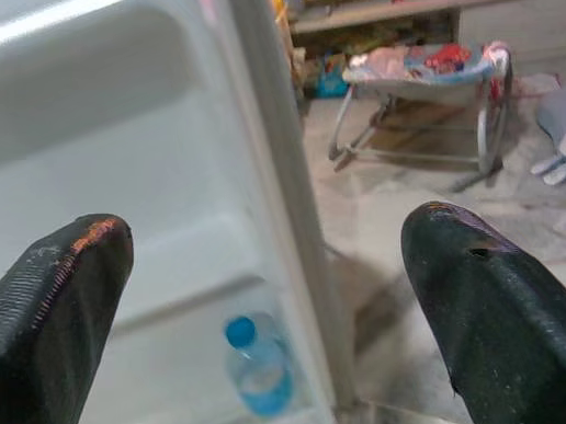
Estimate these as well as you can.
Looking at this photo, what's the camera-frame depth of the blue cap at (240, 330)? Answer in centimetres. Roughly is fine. It's 41 centimetres away.
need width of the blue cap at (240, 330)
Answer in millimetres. Roughly 28 millimetres.
